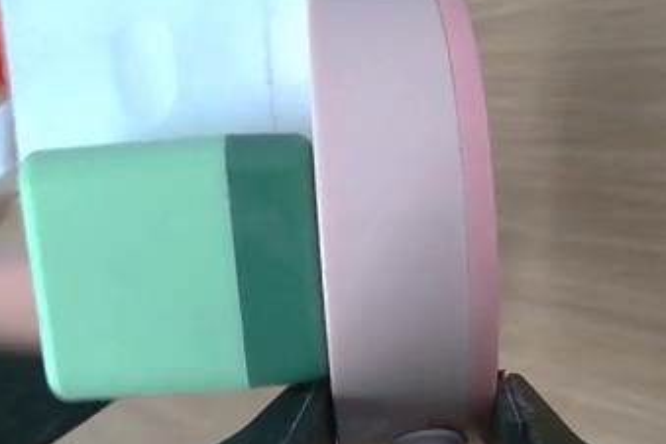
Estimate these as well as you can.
Suppose the image is mirrored top-to-bottom; is the pale pink charger seen at (405, 167) then positioned lower in it than the green charger seen at (173, 250)?
Answer: yes
Taking the top-left corner as the origin, which would have the minimum y pixel coordinate, the green charger seen at (173, 250) or the pale pink charger seen at (405, 167)?
Answer: the pale pink charger
Which side of the green charger seen at (173, 250) needs a block so the pale pink charger seen at (405, 167) can't slide sideways into it, right or left, from the camera's view?
Answer: right
For an arm entering from the right edge of the camera's view, which of the pale pink charger seen at (405, 167) or the green charger seen at (173, 250) is first in line?
Answer: the pale pink charger
